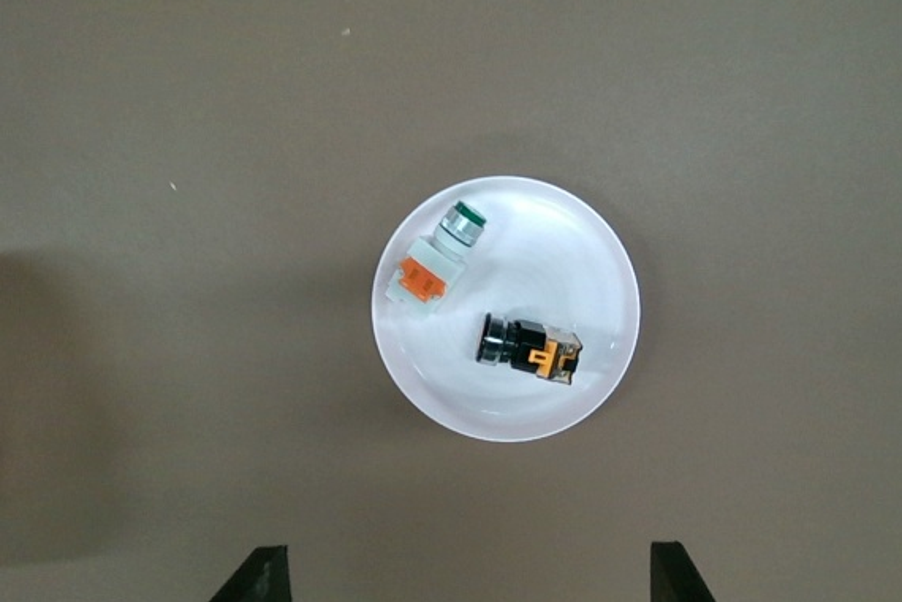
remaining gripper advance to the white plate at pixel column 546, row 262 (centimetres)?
About 27.2 cm, forward only.
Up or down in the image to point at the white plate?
Move the hand up.
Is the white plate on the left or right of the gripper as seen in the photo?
Confirmed: right.
